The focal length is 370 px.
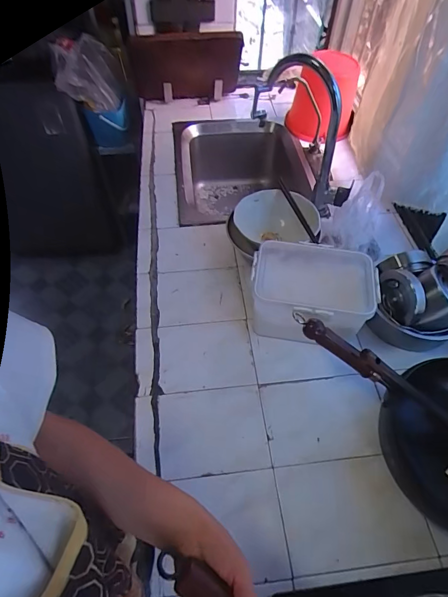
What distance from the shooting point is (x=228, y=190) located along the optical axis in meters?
1.334

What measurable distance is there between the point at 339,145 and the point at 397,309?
0.601m

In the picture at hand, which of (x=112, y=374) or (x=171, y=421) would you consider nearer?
(x=171, y=421)

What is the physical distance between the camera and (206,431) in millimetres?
655

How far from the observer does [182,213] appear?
97.8 centimetres

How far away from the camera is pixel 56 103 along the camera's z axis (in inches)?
49.01

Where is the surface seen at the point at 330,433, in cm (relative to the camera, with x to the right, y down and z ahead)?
(18.7, 23.8, 65.7)

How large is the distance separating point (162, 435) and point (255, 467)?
16.9cm

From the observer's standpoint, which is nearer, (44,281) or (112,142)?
(112,142)

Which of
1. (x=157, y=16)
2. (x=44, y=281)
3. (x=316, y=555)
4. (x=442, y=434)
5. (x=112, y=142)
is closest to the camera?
(x=316, y=555)

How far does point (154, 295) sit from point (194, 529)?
0.513 m

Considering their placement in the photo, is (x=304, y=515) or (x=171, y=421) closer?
(x=304, y=515)

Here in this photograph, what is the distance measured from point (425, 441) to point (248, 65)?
1.313 metres

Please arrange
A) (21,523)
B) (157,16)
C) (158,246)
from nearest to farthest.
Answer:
(21,523) → (158,246) → (157,16)

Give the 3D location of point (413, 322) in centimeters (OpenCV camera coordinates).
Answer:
(36.0, 4.6, 71.1)

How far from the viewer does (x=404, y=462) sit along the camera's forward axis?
2.073 ft

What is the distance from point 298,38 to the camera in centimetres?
133.3

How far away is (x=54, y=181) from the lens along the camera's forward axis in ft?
5.236

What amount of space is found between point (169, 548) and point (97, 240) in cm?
157.1

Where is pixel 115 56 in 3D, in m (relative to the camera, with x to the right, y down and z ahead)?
(-0.359, -0.804, 1.240)

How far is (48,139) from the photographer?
1.467 meters

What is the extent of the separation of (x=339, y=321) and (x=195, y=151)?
87.1cm

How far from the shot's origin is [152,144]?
1159 mm
